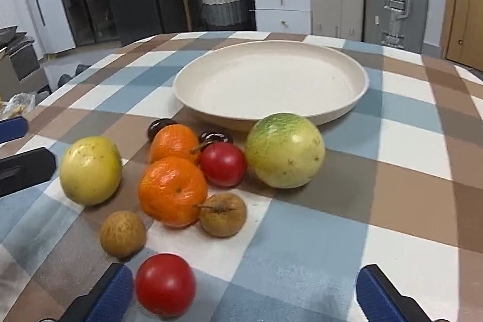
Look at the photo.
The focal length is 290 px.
How much is the width of the green fruit at pixel (286, 151)?
Answer:
2.2 in
Say the depth of the white plate at pixel (234, 86).
Answer:
14.1 in
